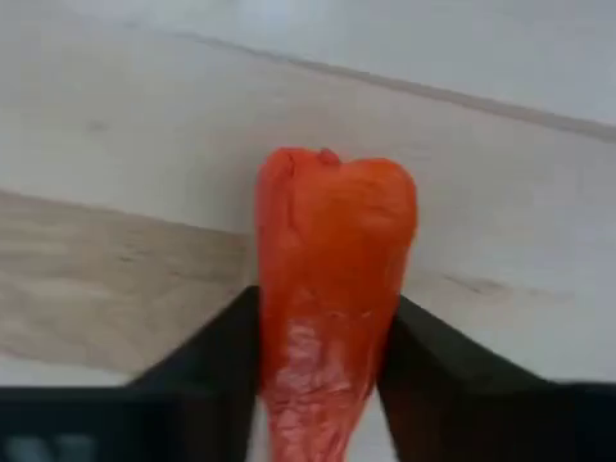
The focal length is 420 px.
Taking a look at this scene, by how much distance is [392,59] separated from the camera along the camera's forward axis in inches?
3.62

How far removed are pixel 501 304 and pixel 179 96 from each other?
0.094 metres

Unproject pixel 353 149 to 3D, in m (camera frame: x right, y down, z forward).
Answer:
(0.010, -0.019, 0.096)

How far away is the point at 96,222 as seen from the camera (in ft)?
0.313

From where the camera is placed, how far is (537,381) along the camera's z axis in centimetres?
6.4

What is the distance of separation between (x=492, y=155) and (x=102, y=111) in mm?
89

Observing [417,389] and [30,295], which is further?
[30,295]

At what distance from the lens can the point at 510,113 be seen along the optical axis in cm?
9.7

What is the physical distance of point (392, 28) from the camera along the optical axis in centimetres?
9.0

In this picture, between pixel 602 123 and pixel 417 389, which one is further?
pixel 602 123

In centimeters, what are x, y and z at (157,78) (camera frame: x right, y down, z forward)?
(-3.3, -3.3, 8.8)

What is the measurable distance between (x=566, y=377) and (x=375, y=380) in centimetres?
6.2

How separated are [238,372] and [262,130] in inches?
2.05

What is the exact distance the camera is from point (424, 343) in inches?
2.94

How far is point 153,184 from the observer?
9.4 centimetres

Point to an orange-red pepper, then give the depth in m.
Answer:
(334, 276), 0.079 m

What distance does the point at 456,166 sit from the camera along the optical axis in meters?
0.099
